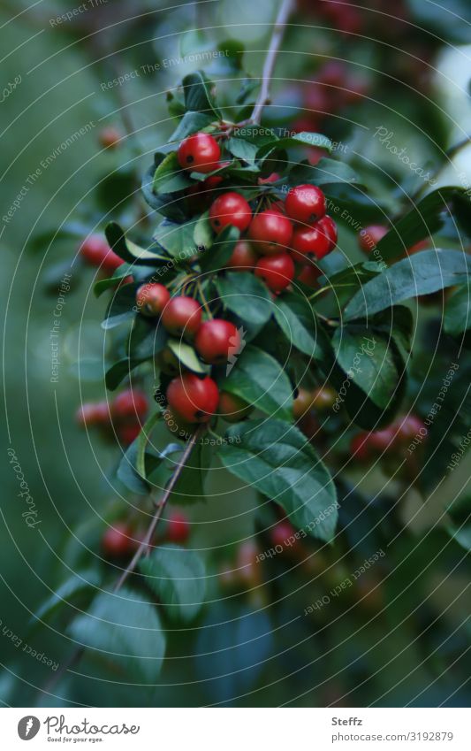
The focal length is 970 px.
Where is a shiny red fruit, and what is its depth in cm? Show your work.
Location: (193, 398)
Endpoints: (168, 387), (216, 407)
Apparent size = sqrt((216 - 168)^2 + (407 - 387)^2) = 52 px
Actual size: about 1.4 cm
Depth = focal length * actual size / apparent size = 970 * 1.4 / 52 = 26.1 cm
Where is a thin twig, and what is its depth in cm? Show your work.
Location: (159, 509)
Endpoints: (117, 590), (201, 425)
Apparent size = sqrt((201 - 117)^2 + (590 - 425)^2) = 185 px
Actual size: about 5.8 cm
Depth = focal length * actual size / apparent size = 970 * 5.8 / 185 = 30.4 cm
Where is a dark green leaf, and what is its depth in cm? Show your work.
Location: (284, 472)
Endpoints: (236, 425), (335, 524)
Apparent size = sqrt((335 - 236)^2 + (524 - 425)^2) = 140 px
Actual size: about 3.9 cm
Depth = focal length * actual size / apparent size = 970 * 3.9 / 140 = 27.0 cm
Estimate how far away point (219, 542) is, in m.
0.347
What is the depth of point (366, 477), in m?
0.335
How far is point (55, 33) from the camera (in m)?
0.399
